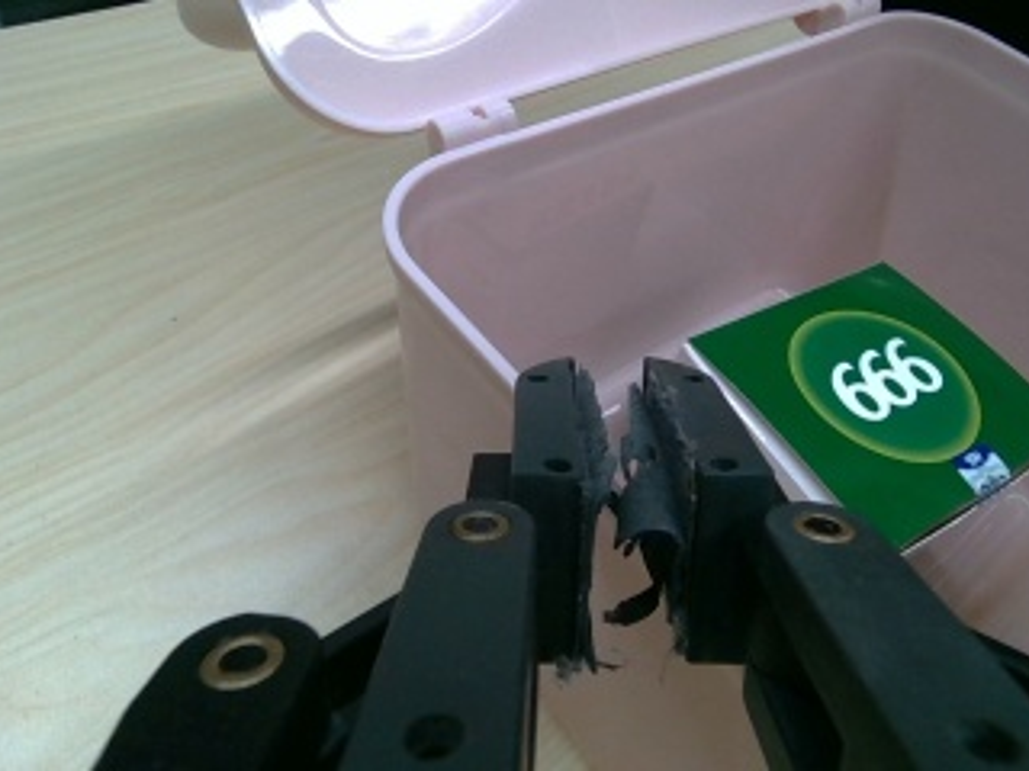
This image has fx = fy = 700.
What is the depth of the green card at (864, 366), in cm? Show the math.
True size ≈ 7.4 cm
Opposite edges: (797, 296), (986, 493)
Size in the image = √((986 - 797)² + (493 - 296)²) = 273 px
Depth = focal length × true size / size in the image = 700 × 7.4 / 273 = 19.0 cm
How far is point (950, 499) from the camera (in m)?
0.17
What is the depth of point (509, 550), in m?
0.07
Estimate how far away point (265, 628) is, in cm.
6.1
